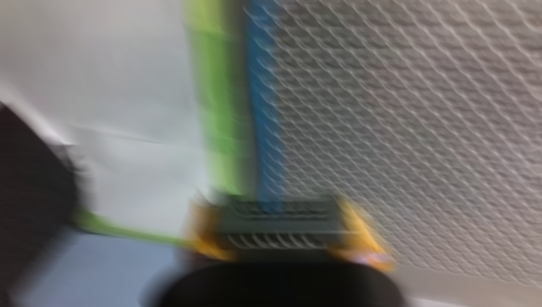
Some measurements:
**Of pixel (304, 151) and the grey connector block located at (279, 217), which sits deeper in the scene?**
pixel (304, 151)

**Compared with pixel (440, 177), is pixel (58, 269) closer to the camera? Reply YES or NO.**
NO

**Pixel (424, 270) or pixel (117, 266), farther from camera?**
pixel (117, 266)

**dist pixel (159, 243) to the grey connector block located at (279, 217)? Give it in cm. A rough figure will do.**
60 cm

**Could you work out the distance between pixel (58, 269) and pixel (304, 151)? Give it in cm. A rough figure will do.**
58 cm

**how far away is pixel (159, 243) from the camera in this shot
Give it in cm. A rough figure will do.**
67 cm

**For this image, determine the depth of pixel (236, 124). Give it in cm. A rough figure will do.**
44 cm

